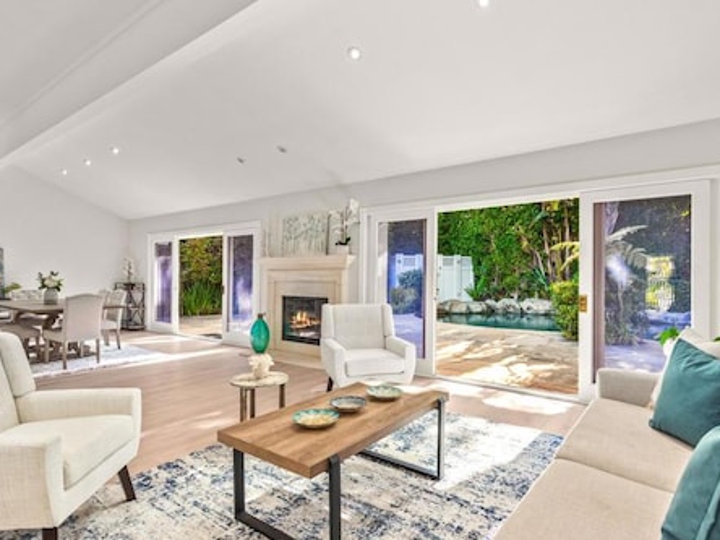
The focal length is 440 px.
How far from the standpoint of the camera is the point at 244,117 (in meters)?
4.80

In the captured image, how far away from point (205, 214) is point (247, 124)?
325 centimetres

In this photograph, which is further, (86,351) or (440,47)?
(86,351)

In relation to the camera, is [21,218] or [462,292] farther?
[462,292]

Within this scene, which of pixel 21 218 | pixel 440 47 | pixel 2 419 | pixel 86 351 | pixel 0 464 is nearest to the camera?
pixel 0 464

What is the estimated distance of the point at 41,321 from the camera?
6.27 metres

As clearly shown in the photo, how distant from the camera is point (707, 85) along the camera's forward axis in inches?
119

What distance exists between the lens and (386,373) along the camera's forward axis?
3.82 meters

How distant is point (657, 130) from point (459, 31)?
187 cm

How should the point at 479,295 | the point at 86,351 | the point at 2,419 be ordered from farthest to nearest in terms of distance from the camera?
1. the point at 479,295
2. the point at 86,351
3. the point at 2,419

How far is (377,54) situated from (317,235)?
2.96m

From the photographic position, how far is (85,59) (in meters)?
4.30

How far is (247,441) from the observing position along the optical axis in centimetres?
179

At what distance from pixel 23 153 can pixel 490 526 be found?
725 centimetres

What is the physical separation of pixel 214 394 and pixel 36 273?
6.17 m

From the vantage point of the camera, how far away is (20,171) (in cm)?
801

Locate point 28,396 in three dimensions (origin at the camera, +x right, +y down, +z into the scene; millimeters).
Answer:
(-1615, 619, 2139)

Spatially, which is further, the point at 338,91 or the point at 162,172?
the point at 162,172

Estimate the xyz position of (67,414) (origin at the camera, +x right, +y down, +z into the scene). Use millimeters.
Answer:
(-1398, 693, 2094)

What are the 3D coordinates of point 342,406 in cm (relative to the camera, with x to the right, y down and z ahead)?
(-8, 69, 219)

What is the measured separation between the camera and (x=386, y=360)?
3809 mm

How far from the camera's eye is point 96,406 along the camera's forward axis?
83.0 inches

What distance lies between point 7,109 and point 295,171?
12.8 ft
